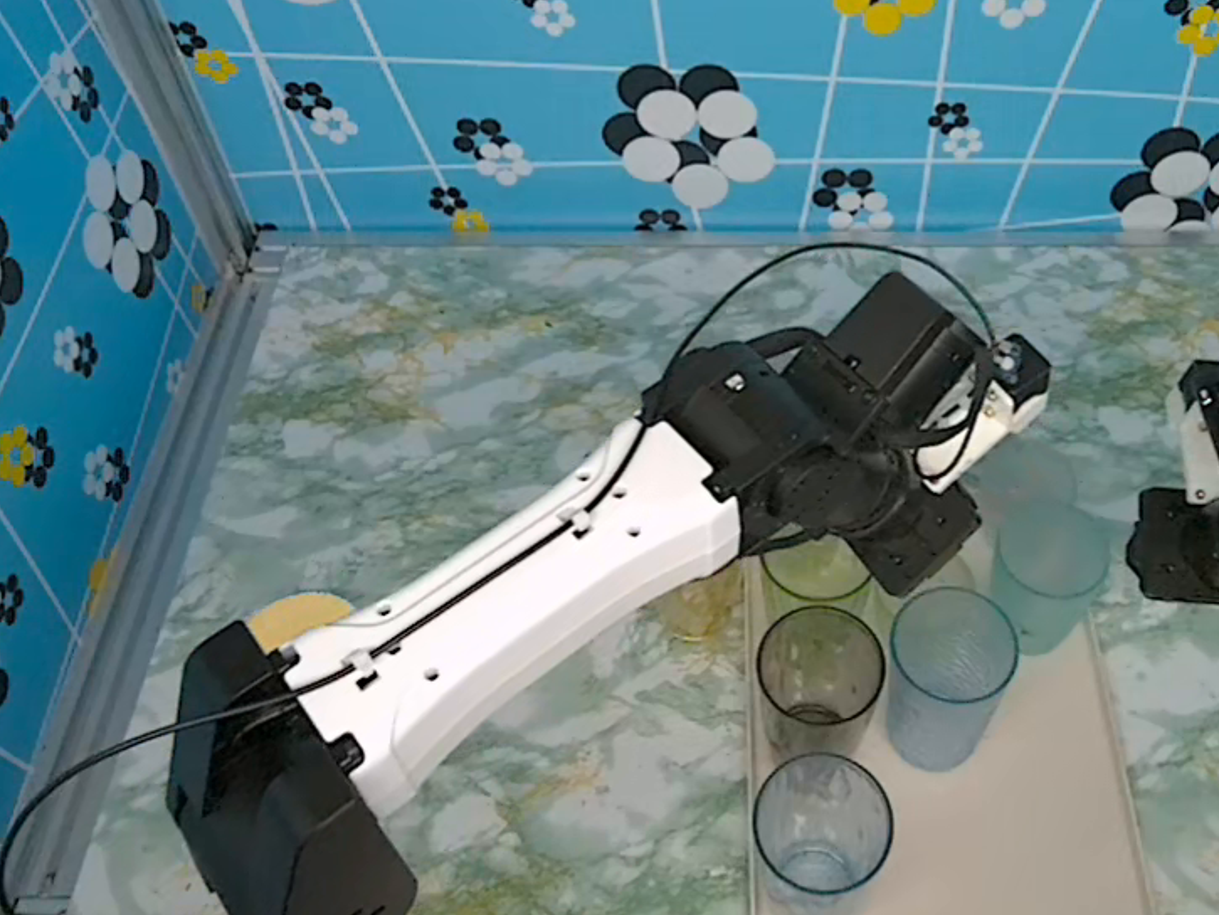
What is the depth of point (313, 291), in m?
1.197
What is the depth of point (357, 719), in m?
0.442
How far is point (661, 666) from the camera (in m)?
0.947
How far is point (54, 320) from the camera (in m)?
0.971
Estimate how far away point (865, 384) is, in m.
0.569
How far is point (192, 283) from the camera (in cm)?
120.4
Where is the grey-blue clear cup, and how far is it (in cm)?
(819, 841), 84.2 cm
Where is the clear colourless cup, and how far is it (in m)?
(1023, 473), 0.977 m
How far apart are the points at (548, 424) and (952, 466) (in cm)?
53.5
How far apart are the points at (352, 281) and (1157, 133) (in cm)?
78.7
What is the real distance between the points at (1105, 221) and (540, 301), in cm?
57.2
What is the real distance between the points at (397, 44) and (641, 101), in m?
0.223
